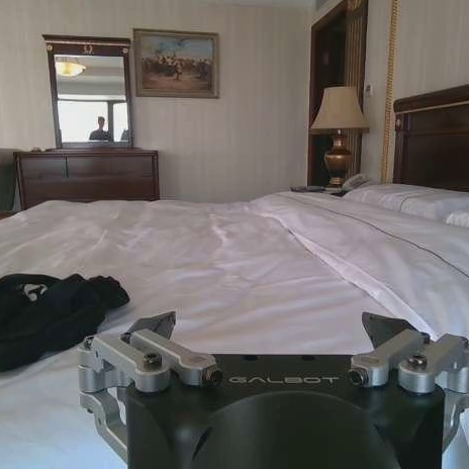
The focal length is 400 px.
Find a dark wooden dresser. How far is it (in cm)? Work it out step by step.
Position in the image: (68, 175)
Edge pixels: (17, 180), (158, 171)
Span in the image = sqrt((158 - 17)^2 + (180 - 171)^2) = 141 px
Physical span ≈ 110.7 cm
Distance from the camera = focal length * physical span / span in the image = 400 * 110.7 / 141 = 314.0 cm
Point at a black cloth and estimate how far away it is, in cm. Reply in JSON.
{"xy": [9, 319], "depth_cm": 59.8}
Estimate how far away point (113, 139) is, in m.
3.633
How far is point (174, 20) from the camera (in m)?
3.565
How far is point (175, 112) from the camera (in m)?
3.722
